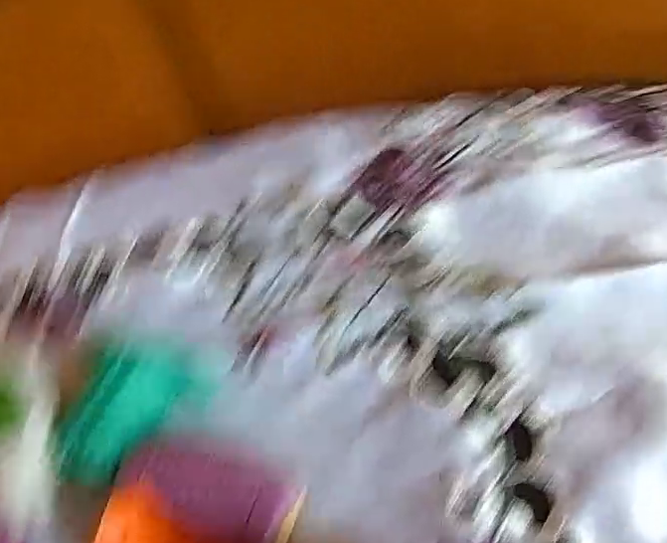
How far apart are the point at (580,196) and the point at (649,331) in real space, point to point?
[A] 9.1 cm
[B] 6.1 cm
A
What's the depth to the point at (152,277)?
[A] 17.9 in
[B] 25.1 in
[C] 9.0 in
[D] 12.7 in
D
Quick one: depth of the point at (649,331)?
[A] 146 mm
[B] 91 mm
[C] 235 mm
C
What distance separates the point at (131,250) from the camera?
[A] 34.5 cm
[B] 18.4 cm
A
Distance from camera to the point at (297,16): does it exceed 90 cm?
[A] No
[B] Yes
A
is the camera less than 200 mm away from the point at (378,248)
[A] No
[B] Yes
A
